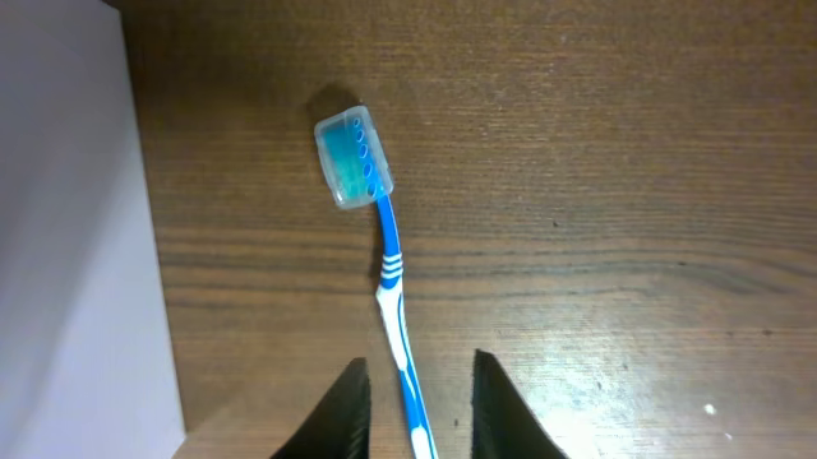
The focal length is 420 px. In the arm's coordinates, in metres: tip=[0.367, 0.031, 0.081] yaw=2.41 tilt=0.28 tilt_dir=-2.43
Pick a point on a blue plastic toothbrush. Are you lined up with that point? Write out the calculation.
Blue plastic toothbrush: pixel (350, 148)
Spot straight below the gripper: (398, 277)
Error right in the picture ~ -0.018 m
Error up in the picture ~ 0.055 m
Picture right, in the arm's axes = (cos(yaw), sin(yaw)) = (cos(2.41), sin(2.41)) = (-0.744, 0.668)
Picture up, in the arm's axes = (-sin(yaw), cos(yaw)) = (-0.668, -0.744)
Move = error right * picture right + error up * picture up = -0.018 * (-0.744, 0.668) + 0.055 * (-0.668, -0.744) = (-0.023, -0.053) m
Target = tip + move = (0.367, 0.031) + (-0.023, -0.053) = (0.344, -0.022) m
Length of the move = sqrt((-0.023)**2 + (-0.053)**2) = 0.058 m
Lined up (within 0.02 m)? 0.058 >= 0.02, so no
